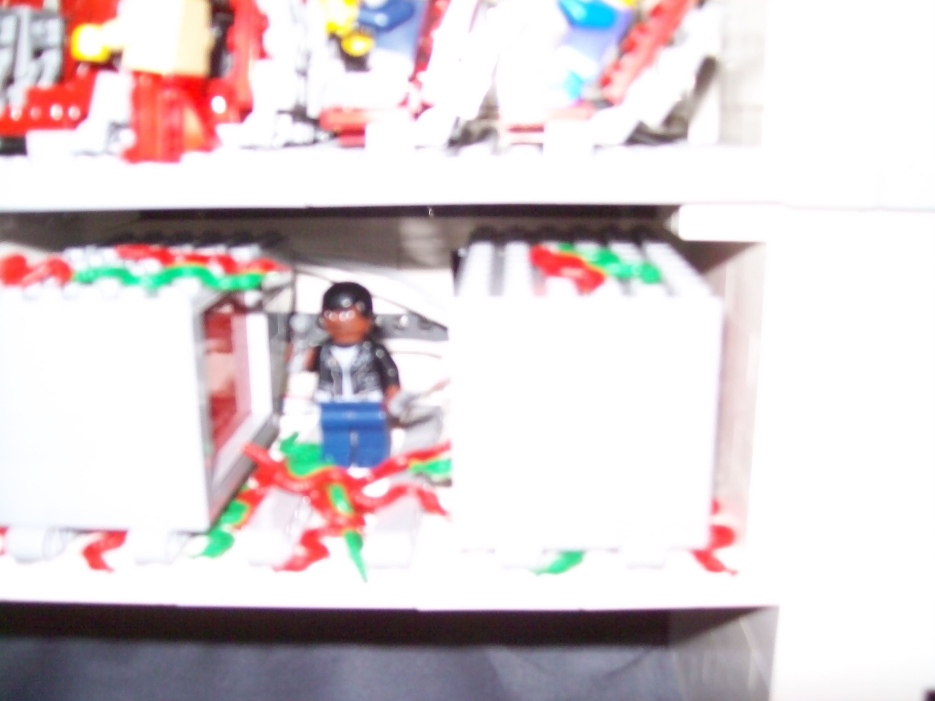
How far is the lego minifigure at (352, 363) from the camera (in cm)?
22.4
